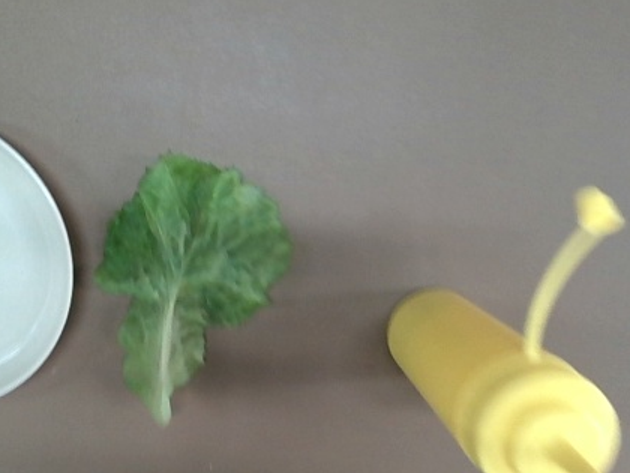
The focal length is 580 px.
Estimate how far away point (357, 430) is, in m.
0.427
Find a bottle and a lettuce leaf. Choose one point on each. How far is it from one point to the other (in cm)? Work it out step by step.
Bottle: at (527, 418), depth ≈ 24.4 cm
Lettuce leaf: at (197, 245), depth ≈ 37.9 cm
Offset across the image ≈ 17.3 cm
Depth offset = 37.9 - 24.4 = 13.5 cm
Distance = sqrt(offset across the image^2 + depth offset^2) = sqrt(17.3^2 + 13.5^2) = 21.9 cm
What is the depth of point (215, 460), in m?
0.433
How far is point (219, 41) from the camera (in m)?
0.363
